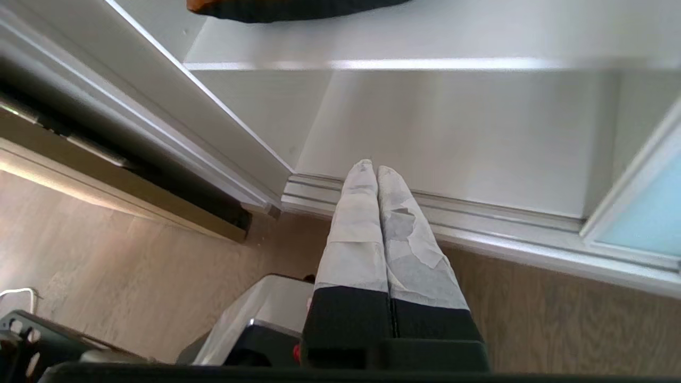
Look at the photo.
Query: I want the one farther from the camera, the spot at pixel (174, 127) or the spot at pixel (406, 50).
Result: the spot at pixel (174, 127)
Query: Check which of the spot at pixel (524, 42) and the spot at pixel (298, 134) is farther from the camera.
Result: the spot at pixel (298, 134)
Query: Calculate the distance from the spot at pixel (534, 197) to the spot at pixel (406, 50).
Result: about 0.513m
